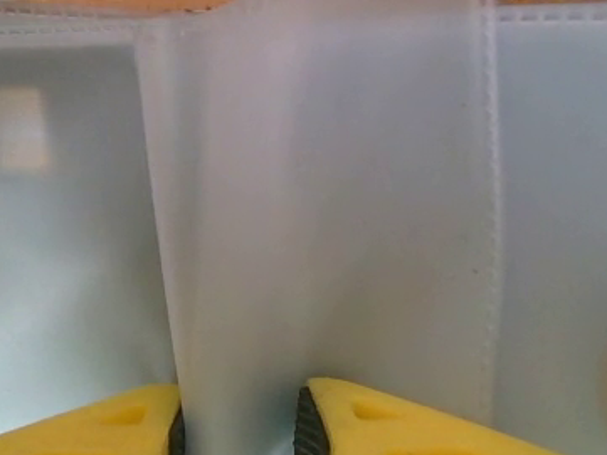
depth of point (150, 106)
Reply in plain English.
Point (150, 106) lies at roughly 7.6 cm from the camera.
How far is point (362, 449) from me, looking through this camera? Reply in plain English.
The camera's distance to point (362, 449) comes out to 7.2 cm.
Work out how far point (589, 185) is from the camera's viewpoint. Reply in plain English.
The camera sees point (589, 185) at a depth of 7.5 cm.
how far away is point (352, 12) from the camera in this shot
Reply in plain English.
The depth of point (352, 12) is 7.1 cm.
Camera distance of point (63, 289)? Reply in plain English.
The estimated depth of point (63, 289) from the camera is 8.8 cm.
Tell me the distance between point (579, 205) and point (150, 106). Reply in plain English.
Measured point to point, point (579, 205) and point (150, 106) are 5.0 cm apart.
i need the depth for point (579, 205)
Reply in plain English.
Point (579, 205) sits 7.6 cm from the camera.
